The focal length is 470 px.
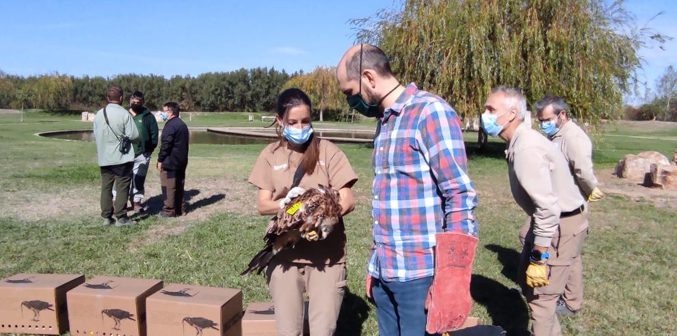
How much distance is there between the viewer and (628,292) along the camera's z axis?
193 inches

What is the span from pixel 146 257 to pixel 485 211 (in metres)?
5.95

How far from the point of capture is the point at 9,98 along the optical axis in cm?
6638

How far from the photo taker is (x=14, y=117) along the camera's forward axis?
2052 inches

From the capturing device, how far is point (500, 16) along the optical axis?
54.9 ft

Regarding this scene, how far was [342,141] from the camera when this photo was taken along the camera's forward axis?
25875mm

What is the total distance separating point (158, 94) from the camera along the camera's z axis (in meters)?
75.6

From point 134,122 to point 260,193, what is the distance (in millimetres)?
5184

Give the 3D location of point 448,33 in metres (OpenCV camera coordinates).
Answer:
(3.88, -4.71, 16.58)

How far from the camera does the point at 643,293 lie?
4.88 meters

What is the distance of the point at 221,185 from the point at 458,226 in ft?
31.7

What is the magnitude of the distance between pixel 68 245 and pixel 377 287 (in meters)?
5.27

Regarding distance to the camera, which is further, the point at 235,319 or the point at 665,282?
the point at 665,282

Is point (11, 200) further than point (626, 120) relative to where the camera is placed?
No

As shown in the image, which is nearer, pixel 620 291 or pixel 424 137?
pixel 424 137

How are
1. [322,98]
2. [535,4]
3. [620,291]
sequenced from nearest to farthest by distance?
1. [620,291]
2. [535,4]
3. [322,98]

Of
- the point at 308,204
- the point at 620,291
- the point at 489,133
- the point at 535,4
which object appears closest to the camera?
the point at 308,204

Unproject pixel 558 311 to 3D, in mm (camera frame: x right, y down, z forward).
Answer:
(2064, 1348, 4426)

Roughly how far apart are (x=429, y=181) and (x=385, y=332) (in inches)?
34.7

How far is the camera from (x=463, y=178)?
2.00 m

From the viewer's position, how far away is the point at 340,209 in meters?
2.74

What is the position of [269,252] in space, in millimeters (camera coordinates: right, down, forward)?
(-413, 510, 2836)

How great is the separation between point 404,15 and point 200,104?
6457 cm
